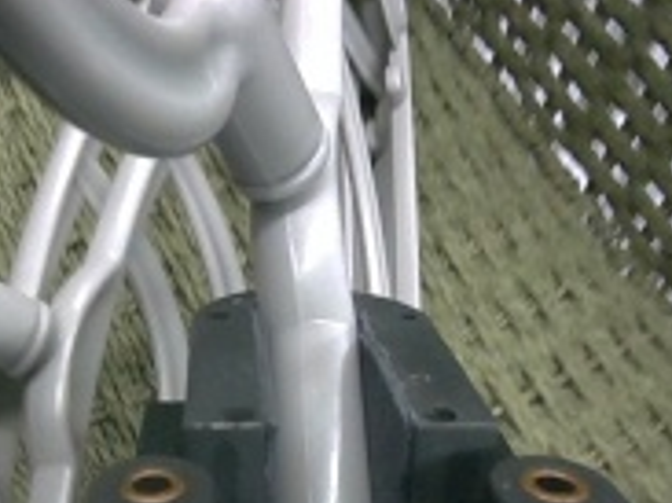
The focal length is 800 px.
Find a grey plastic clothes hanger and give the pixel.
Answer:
[324, 416]

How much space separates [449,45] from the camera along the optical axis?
28.4 cm

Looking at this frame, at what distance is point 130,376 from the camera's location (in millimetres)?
206

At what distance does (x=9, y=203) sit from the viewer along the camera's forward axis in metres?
0.224

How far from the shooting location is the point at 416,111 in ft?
0.874

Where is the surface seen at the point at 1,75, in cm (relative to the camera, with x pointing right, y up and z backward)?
(-10.8, 5.7, -24.8)

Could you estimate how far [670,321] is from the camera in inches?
9.59

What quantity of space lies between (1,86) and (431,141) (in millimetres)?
138

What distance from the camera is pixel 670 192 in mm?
243

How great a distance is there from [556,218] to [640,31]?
57mm

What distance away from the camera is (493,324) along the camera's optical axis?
0.767ft

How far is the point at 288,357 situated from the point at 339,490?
0.017 metres

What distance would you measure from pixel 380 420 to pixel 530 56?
21.1 cm

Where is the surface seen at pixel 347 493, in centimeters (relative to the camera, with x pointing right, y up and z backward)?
(0.1, -2.5, -8.2)

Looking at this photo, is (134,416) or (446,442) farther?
(134,416)

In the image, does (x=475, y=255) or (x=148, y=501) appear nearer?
(x=148, y=501)

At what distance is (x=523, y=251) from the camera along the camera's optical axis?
248 mm
